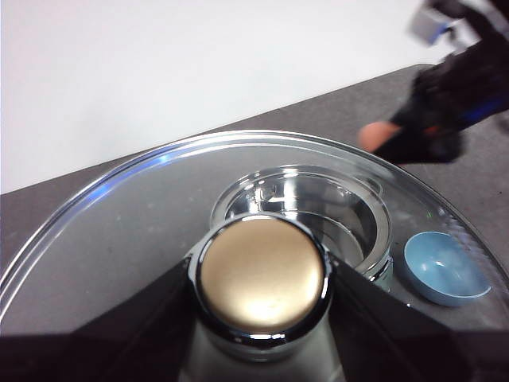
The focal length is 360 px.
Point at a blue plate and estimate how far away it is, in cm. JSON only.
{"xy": [442, 272], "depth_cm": 53.4}
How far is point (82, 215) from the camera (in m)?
0.183
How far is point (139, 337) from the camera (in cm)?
7.9
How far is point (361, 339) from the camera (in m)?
0.091
